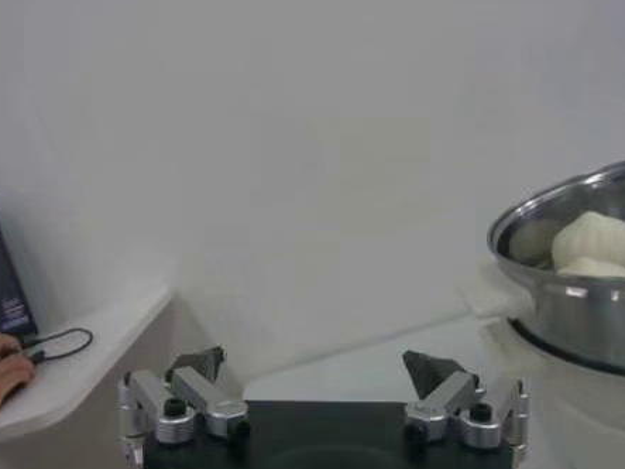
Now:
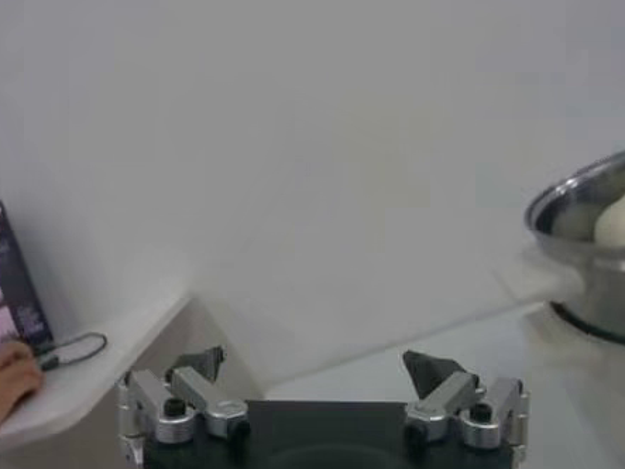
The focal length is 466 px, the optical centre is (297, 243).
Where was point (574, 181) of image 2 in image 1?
[533, 203]
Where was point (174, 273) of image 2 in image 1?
[158, 270]
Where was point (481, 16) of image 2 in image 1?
[460, 35]
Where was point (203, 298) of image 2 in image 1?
[185, 296]
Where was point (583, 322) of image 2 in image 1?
[535, 336]
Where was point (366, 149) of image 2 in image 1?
[347, 157]
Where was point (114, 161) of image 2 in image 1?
[102, 160]
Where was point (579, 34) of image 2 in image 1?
[550, 57]
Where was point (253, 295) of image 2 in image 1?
[235, 294]
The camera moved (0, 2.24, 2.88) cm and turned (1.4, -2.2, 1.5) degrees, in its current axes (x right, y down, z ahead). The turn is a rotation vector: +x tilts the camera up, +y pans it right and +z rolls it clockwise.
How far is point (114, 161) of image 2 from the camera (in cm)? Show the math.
Same point in image 1: (102, 160)
Lens distortion: small
With the camera's turn undone = (102, 160) rotated by (-1.4, 2.2, -1.5) degrees = (122, 178)
Disparity in y = 178 - 161 = 17 px
Pixels from centre = 178 - 243 = -65 px
Depth = (focal length · move down - pixels from centre · move ahead) / disparity = (466 · 2.24 - (-65) · 2.88) / 17 = (1043.84 - (-187.2)) / 17 = 1231.04 / 17 = 72.4 cm
